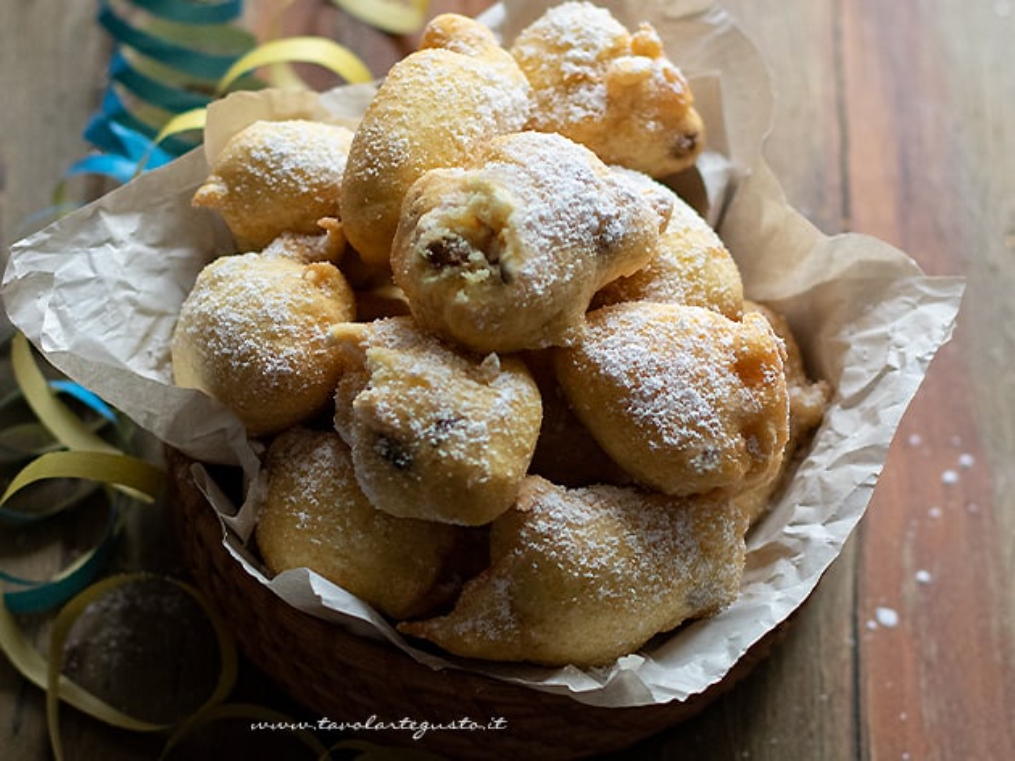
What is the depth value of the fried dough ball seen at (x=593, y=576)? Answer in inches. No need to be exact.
13 in.

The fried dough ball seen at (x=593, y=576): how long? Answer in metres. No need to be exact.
0.06 m.

